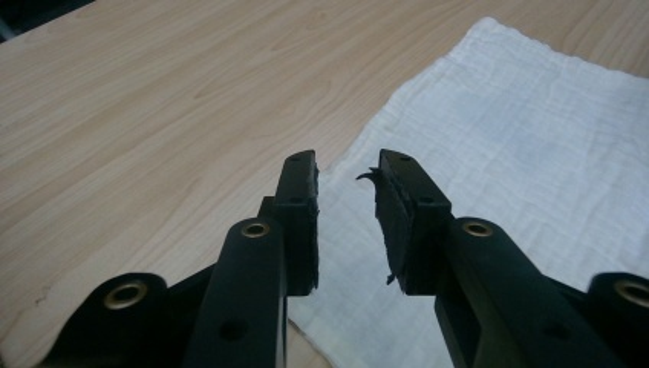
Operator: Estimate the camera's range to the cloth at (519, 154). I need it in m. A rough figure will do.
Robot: 0.22 m
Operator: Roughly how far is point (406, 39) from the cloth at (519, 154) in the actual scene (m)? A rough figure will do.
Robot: 0.13 m
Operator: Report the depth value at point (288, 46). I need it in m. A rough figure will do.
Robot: 0.28 m
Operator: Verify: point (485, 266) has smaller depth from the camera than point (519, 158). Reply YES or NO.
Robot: YES
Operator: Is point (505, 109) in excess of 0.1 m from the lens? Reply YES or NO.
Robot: YES
